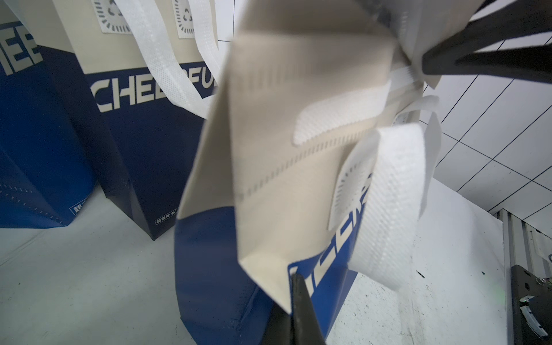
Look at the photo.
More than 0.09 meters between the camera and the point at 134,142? yep
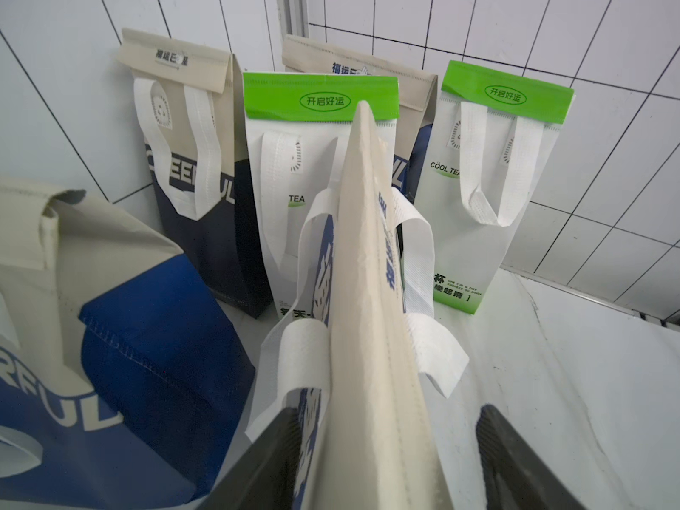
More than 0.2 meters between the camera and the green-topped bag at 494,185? yep
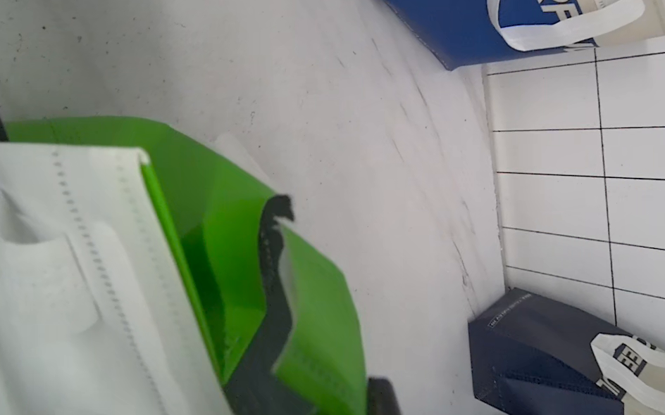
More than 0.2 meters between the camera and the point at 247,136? yep
